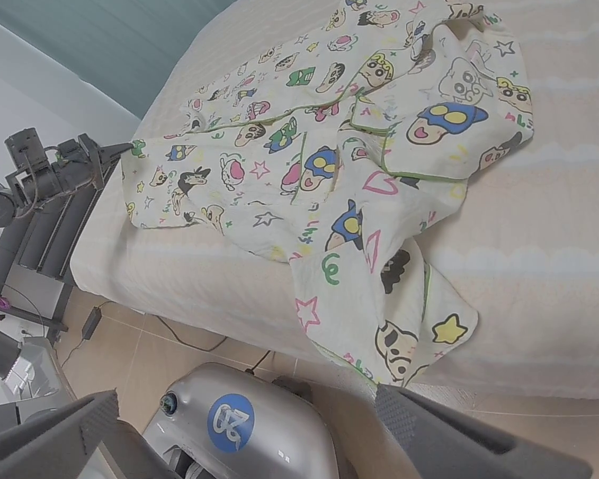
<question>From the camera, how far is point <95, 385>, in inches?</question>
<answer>41.3 in.</answer>
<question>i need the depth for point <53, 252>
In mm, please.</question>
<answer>1581 mm.</answer>
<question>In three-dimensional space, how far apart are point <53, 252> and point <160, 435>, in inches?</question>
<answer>79.6 in.</answer>
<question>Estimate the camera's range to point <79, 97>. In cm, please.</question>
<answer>168.7 cm.</answer>
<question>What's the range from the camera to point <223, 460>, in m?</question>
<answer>0.341 m.</answer>
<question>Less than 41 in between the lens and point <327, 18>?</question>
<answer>Yes.</answer>
